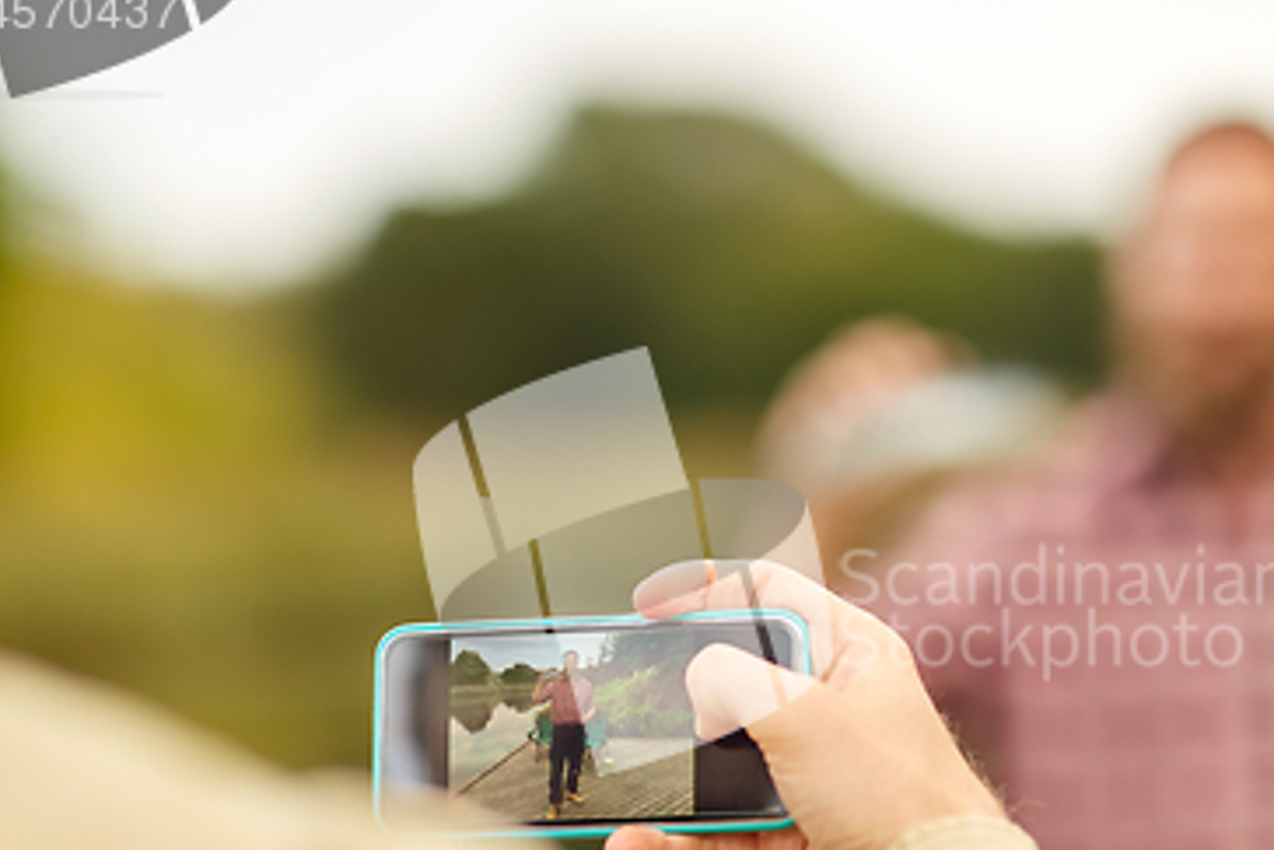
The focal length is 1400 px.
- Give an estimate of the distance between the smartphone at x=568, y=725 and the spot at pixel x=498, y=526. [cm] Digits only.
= 13.4
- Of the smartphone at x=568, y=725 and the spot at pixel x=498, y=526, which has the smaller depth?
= smartphone at x=568, y=725
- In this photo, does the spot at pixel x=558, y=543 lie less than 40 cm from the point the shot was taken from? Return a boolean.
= False
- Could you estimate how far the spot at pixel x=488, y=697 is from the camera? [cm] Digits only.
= 53.7
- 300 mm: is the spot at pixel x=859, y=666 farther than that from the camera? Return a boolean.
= True
